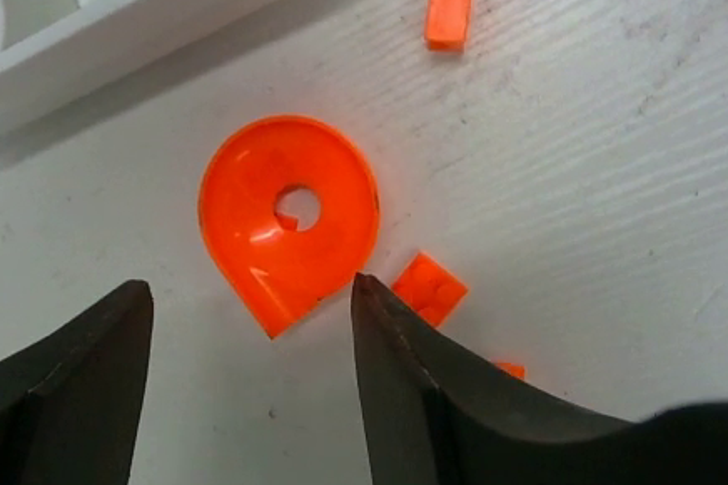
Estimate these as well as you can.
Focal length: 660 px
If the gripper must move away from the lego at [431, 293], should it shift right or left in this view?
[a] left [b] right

a

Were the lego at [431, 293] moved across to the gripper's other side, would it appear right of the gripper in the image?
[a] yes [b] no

b

